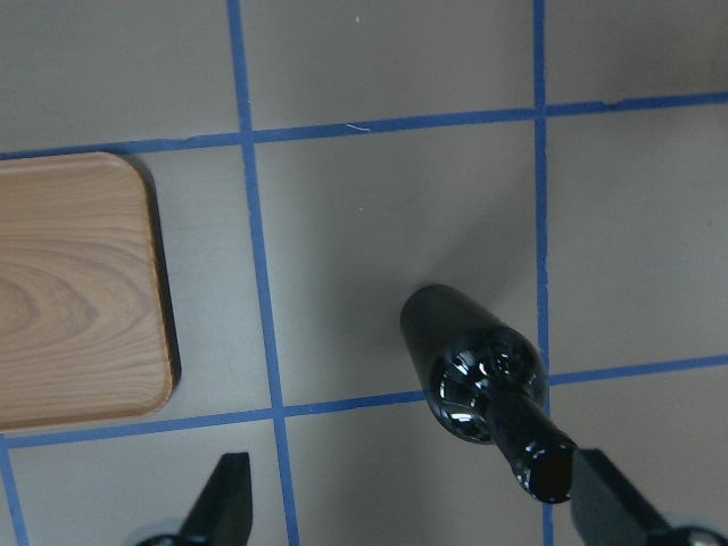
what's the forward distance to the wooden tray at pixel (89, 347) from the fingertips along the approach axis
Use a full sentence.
In the pointing direction, the distance still to close between the jaws and the wooden tray at pixel (89, 347) is 28.2 cm.
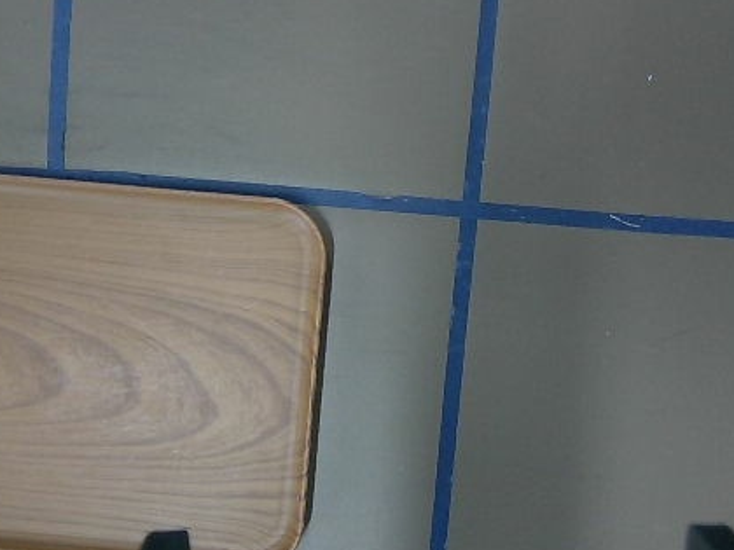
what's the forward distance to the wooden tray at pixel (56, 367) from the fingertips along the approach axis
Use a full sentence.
In the pointing direction, the distance still to close between the jaws and the wooden tray at pixel (56, 367) is 31.9 cm.
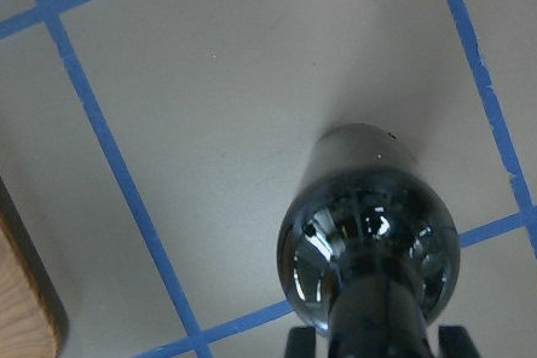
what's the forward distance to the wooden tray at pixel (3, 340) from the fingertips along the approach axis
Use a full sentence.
In the pointing direction, the distance still to close between the jaws and the wooden tray at pixel (3, 340) is 21.9 cm.
